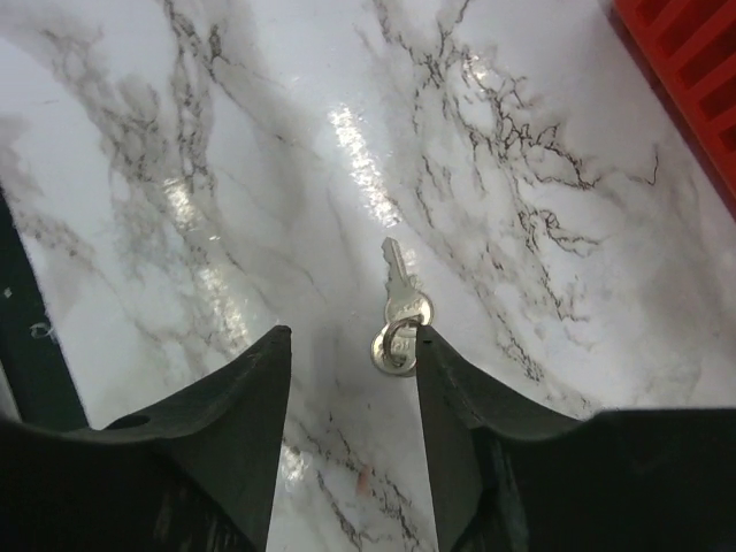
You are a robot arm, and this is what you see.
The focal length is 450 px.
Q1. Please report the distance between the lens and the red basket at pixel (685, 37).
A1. 160 millimetres.

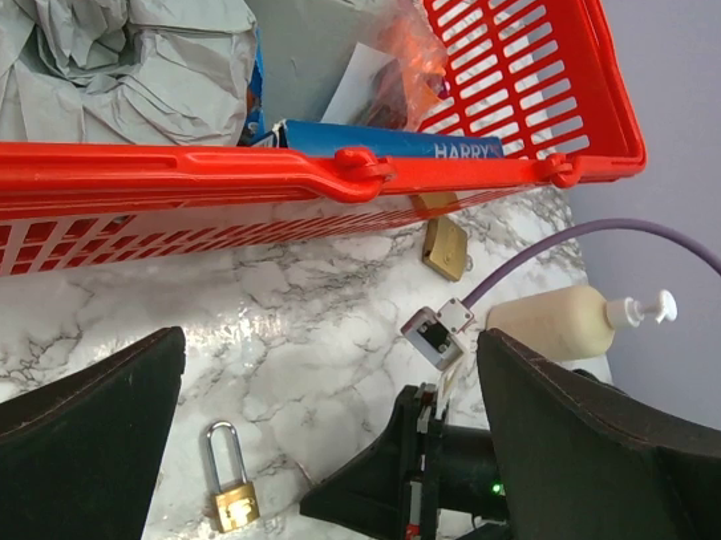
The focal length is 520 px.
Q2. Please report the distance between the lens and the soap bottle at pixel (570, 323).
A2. 521 millimetres.

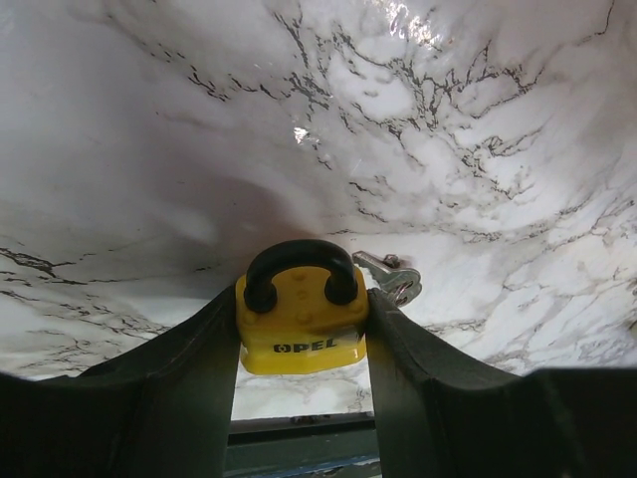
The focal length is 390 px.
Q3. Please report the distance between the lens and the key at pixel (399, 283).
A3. 183 millimetres.

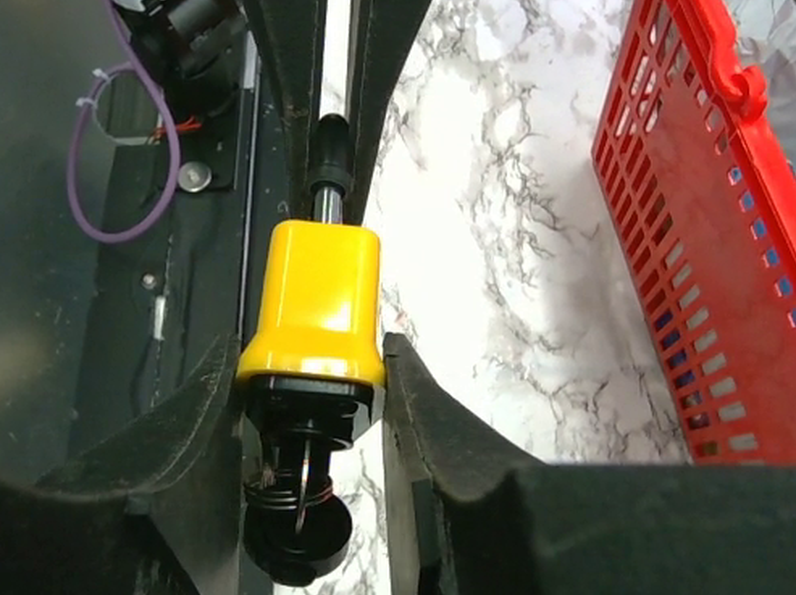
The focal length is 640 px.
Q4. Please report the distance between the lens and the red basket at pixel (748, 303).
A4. 329 millimetres.

